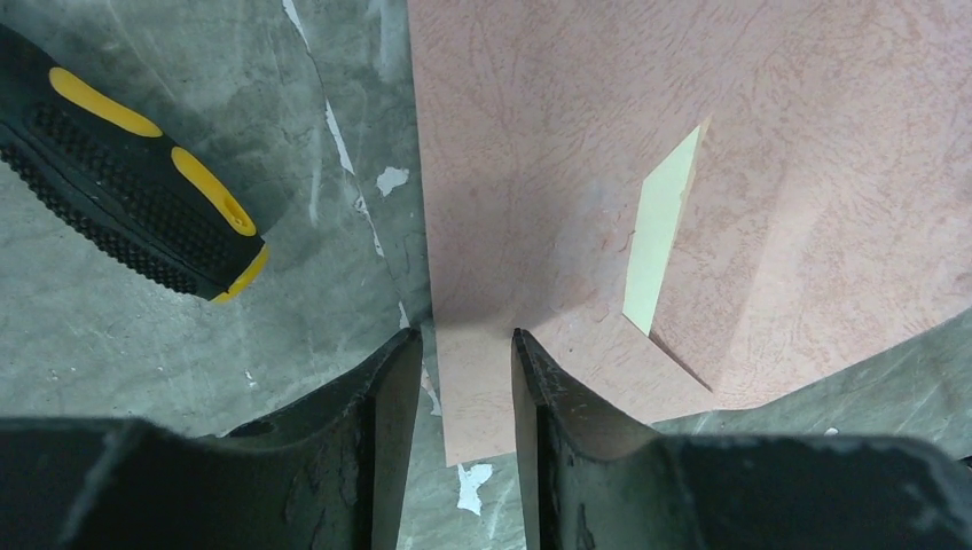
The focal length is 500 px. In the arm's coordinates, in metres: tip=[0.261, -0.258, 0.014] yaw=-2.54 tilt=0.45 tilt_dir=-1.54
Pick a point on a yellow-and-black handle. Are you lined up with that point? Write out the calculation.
Yellow-and-black handle: at (123, 183)
Spot straight below the gripper: (461, 326)
Gap right in the image ≈ -0.067 m
Gap up in the image ≈ 0.059 m
Image right, in the arm's axes = (cos(yaw), sin(yaw)) = (cos(-2.54), sin(-2.54)) = (-0.824, -0.566)
Image up, in the arm's axes = (-sin(yaw), cos(yaw)) = (0.566, -0.824)
Move = gap right × image right + gap up × image up = -0.067 × (-0.824, -0.566) + 0.059 × (0.566, -0.824) = (0.089, -0.011) m
New position = tip + move = (0.261, -0.258) + (0.089, -0.011) = (0.350, -0.269) m
Distance to move = √(0.089² + (-0.011)²) = 0.090 m
Lined up (within 0.02 m)? 0.090 ≥ 0.02, so no
